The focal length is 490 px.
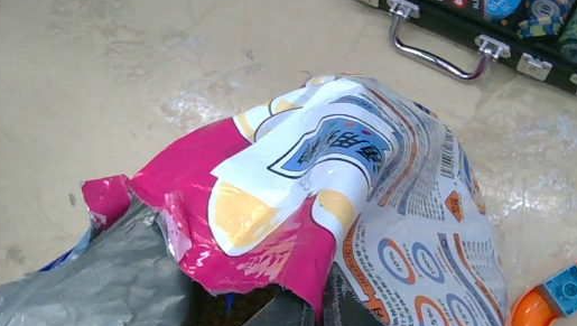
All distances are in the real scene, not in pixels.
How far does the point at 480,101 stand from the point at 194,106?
29.1cm

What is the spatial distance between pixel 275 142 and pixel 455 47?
1.268 feet

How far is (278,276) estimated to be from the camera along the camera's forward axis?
0.116 metres

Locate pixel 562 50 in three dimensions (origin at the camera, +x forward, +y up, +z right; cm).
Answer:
(44.2, 10.4, 25.4)

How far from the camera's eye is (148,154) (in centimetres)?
51.6

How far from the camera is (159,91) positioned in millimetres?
542

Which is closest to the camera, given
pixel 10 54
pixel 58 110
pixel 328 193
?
pixel 328 193

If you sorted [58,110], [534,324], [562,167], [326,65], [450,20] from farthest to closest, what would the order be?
[58,110] → [326,65] → [450,20] → [562,167] → [534,324]

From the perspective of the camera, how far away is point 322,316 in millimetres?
101

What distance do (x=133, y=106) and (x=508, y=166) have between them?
1.271 feet

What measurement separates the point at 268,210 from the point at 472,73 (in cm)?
38.1

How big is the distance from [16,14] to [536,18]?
58.0 centimetres

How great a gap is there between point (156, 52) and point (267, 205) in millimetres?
453

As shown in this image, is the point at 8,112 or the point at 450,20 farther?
the point at 8,112

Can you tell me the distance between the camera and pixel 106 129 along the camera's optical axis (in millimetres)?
537

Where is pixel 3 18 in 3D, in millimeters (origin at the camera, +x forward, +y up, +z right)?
(621, 170, -338)

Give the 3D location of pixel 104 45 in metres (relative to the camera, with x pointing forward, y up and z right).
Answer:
(0.579, 0.131, -0.206)

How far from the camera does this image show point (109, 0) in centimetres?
60.2

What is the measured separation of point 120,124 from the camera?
0.536 metres

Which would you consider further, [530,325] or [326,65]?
[326,65]

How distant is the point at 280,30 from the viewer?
1.780 ft

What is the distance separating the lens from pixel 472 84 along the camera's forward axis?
47.9 centimetres

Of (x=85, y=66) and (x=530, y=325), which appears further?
(x=85, y=66)
